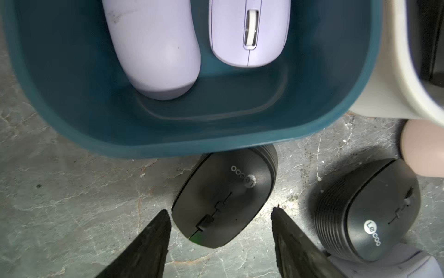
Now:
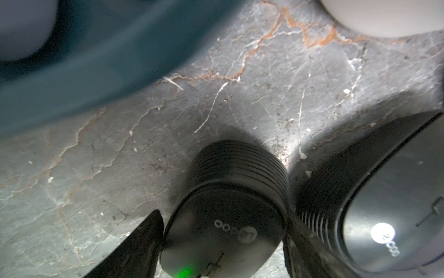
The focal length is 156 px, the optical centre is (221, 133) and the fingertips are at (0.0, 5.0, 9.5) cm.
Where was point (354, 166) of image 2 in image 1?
[350, 185]
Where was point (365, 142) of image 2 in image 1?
[355, 172]
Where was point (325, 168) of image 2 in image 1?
[332, 187]
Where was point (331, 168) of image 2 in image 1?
[336, 185]
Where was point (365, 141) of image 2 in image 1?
[356, 171]
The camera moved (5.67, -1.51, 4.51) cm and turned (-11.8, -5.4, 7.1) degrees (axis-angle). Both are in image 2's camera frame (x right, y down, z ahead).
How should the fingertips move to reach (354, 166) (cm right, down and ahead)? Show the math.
In image 1: (350, 185)
Lens distortion: small, but non-square pixels can throw off triangulation
Estimated depth ~ 7.6 cm
Right of the camera = (x - centre x) * depth / focal length = (354 - 221) * 7.6 / 156 = 6.5 cm
Down from the camera = (y - centre y) * depth / focal length = (166 - 133) * 7.6 / 156 = 1.6 cm
Offset = (right, down, depth) - fingertips = (6.5, 1.6, 7.6) - (0.0, 5.0, 9.5) = (6.5, -3.4, -1.9) cm
Would closing now pinch that exact spot? no
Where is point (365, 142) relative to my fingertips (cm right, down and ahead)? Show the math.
In image 1: (355, 172)
Lens distortion: small, but non-square pixels can throw off triangulation
Estimated depth ~ 8.2 cm
Right of the camera = (x - centre x) * depth / focal length = (365 - 221) * 8.2 / 156 = 7.6 cm
Down from the camera = (y - centre y) * depth / focal length = (142 - 133) * 8.2 / 156 = 0.5 cm
Offset = (right, down, depth) - fingertips = (7.6, 0.5, 8.2) - (0.0, 5.0, 9.5) = (7.6, -4.5, -1.3) cm
Would closing now pinch that exact spot? no
